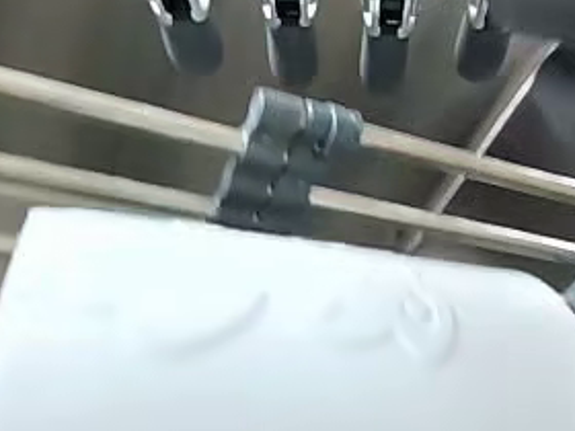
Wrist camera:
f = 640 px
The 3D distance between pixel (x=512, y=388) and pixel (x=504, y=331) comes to 1.1cm.
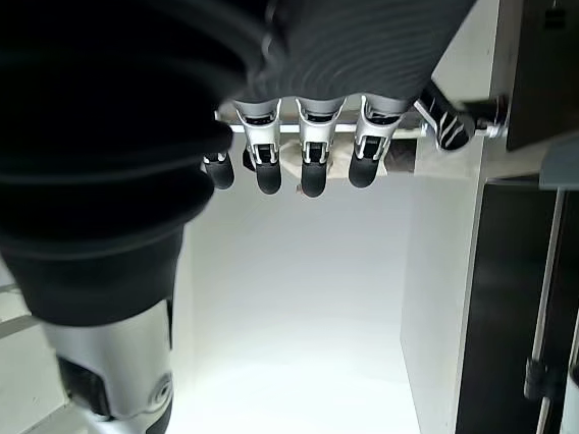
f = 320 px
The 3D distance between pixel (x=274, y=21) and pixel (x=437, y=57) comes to 4.4cm.
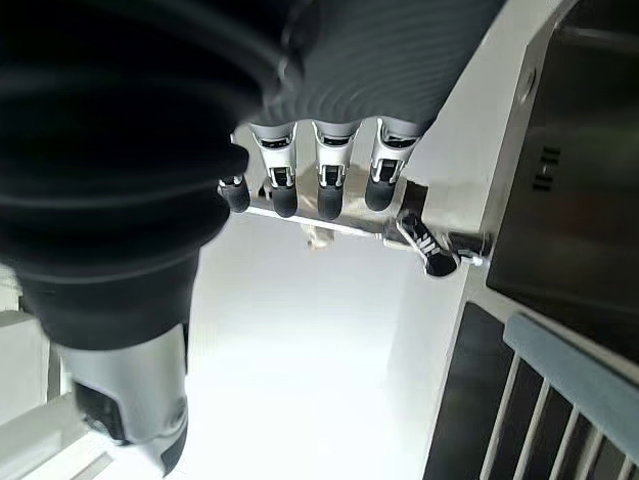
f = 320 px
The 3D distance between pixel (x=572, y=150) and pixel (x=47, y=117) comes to 43.4cm.
